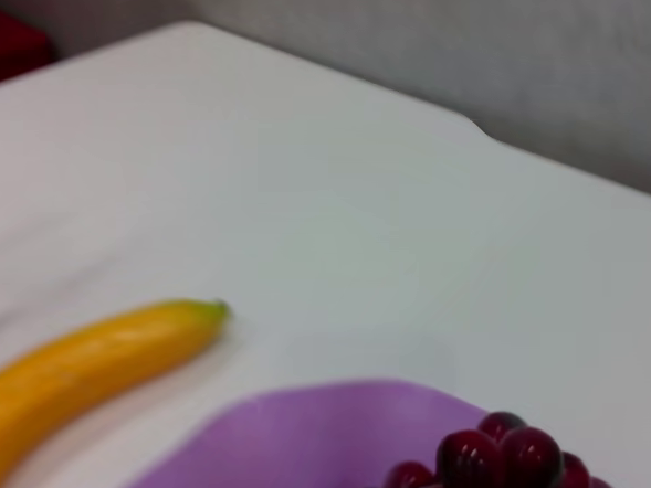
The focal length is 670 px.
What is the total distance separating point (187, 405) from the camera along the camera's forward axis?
36.3cm

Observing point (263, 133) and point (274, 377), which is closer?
point (274, 377)

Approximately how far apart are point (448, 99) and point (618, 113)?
158 millimetres

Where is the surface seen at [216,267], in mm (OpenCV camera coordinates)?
(-75, 16, 457)

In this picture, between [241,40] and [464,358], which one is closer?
[464,358]

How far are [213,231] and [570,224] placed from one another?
0.874 ft

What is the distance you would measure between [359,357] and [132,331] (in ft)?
0.424

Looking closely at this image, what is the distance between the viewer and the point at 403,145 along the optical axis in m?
0.596

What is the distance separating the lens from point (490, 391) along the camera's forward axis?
1.231 ft

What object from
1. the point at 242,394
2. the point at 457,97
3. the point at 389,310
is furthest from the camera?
the point at 457,97

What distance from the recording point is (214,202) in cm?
52.1

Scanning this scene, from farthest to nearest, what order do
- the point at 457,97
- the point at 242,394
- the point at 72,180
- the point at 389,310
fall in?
the point at 457,97
the point at 72,180
the point at 389,310
the point at 242,394

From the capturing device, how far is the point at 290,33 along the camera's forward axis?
74.4 cm

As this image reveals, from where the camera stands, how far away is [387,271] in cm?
45.6

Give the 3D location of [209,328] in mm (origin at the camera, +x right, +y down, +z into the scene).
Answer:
(-66, 48, 384)

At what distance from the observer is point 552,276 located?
0.456m

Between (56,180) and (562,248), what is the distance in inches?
15.50

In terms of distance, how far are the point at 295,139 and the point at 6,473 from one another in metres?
0.370

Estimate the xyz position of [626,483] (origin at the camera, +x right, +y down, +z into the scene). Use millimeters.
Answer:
(150, 119, 334)

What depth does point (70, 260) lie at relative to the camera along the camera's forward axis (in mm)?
461

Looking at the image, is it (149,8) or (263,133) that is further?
(149,8)

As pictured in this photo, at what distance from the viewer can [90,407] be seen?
353 millimetres

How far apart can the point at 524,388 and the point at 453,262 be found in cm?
11.3
